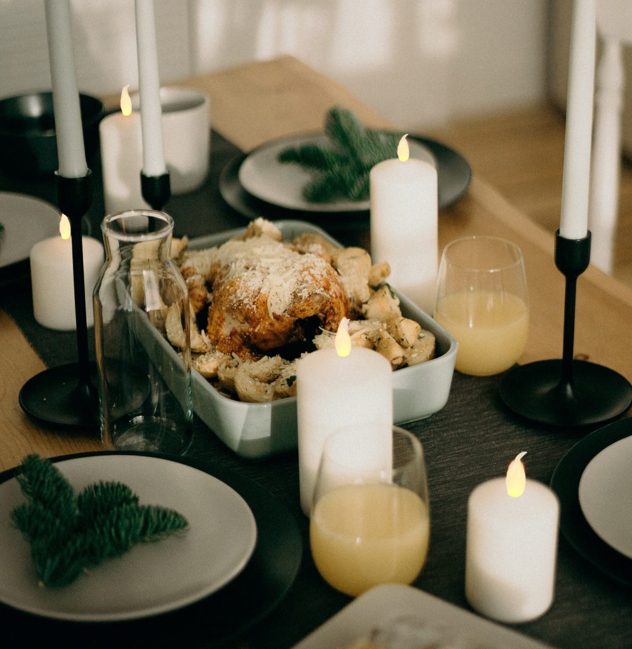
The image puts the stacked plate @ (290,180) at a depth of 163 cm.
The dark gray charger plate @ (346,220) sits 153 cm from the camera.
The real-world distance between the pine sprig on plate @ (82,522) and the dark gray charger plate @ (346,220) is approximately 58 cm.
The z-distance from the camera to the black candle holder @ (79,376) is 128 cm.
